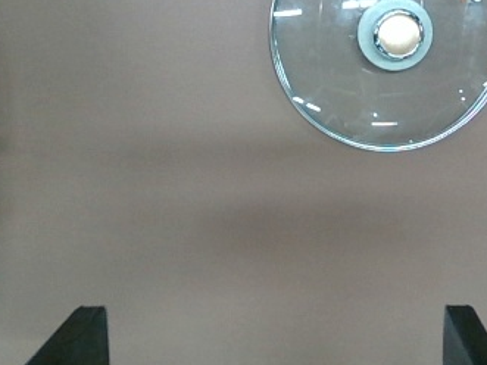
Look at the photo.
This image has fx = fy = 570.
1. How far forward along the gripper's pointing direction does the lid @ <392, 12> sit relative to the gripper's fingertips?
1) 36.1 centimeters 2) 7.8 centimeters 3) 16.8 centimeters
1
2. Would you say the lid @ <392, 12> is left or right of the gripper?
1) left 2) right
2
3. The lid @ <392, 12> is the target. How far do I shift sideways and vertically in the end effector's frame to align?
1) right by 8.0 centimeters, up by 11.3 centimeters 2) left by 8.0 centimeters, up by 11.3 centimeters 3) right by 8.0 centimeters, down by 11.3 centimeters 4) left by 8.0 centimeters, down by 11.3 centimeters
1
